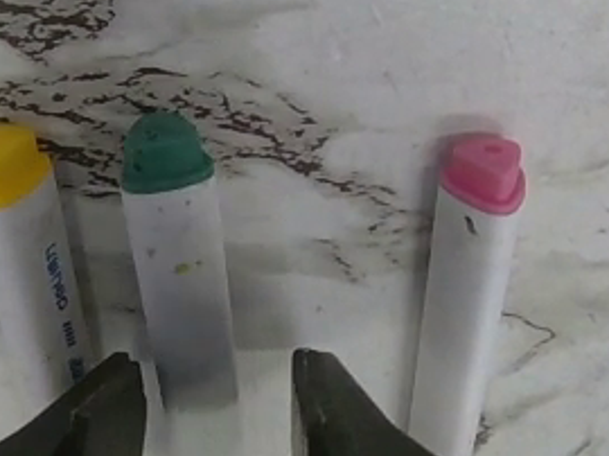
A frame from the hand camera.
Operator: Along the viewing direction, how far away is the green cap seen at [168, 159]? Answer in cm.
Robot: The depth is 12.3 cm.
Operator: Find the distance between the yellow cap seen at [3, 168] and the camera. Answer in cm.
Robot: I'd estimate 11.9 cm.
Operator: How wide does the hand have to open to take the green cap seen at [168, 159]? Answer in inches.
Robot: It's about 0.4 in across.
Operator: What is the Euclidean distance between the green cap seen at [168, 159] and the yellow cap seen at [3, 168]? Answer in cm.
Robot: Somewhere around 2.2 cm.
